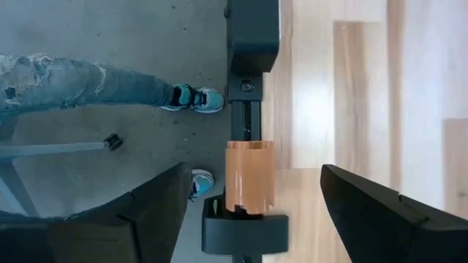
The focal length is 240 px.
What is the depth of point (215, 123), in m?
0.799
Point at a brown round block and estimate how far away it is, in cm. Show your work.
Pixel: (249, 154)
Edges: (249, 213), (250, 141)
Size in the image = sqrt((250 - 249)**2 + (213 - 141)**2) = 72 px
Actual size ~ 4.4 cm
Depth = focal length * actual size / size in the image = 240 * 4.4 / 72 = 14.7 cm
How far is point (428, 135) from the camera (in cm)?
18.0
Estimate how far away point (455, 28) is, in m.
0.184
